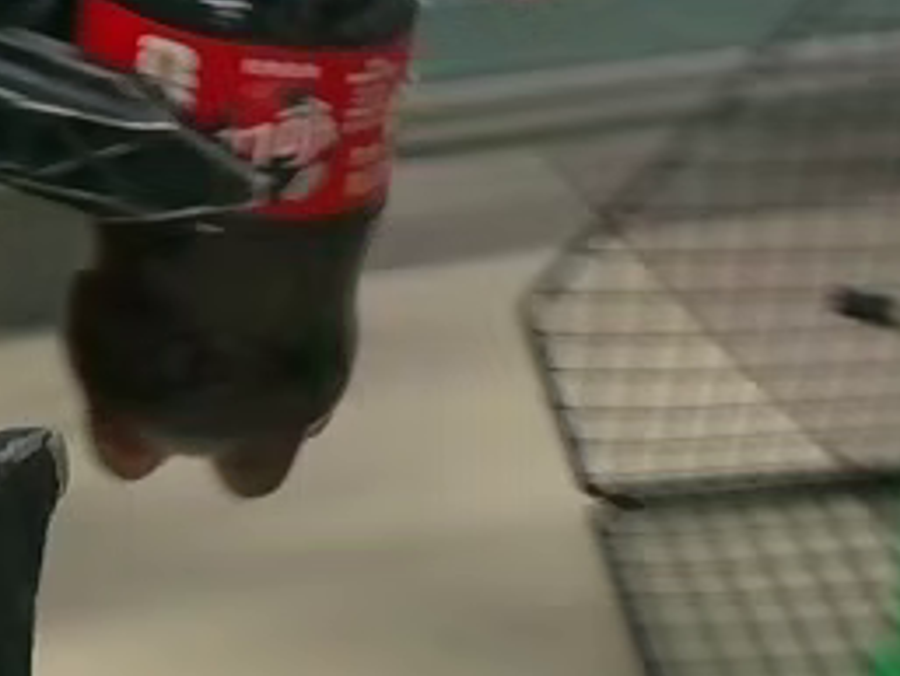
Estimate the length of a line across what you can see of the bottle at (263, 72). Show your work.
True span ≈ 5.9 cm
Endpoints: (79, 42), (397, 94)
Span in pixels = √((397 − 79)² + (94 − 42)²) = 322 px
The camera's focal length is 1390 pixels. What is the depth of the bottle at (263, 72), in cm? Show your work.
Distance from the camera = focal length × true span ÷ span in pixels = 1390 × 5.9 ÷ 322 = 25.5 cm
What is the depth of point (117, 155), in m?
0.245
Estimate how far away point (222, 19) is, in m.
0.240
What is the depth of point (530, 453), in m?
0.424
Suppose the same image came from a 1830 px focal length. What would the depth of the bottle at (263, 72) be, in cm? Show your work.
Distance from the camera = focal length × true span ÷ span in pixels = 1830 × 5.9 ÷ 322 = 33.5 cm
